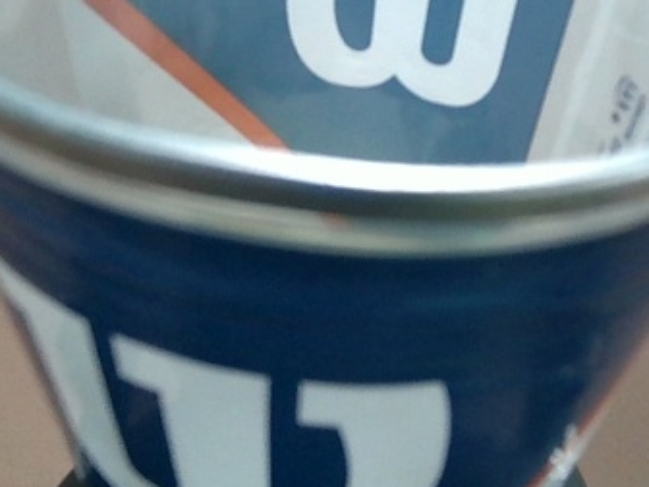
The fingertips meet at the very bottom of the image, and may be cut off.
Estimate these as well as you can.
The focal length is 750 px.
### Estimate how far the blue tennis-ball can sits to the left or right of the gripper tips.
right by 0.3cm

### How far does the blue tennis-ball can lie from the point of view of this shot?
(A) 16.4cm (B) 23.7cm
A

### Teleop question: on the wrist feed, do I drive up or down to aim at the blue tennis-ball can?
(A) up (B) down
A

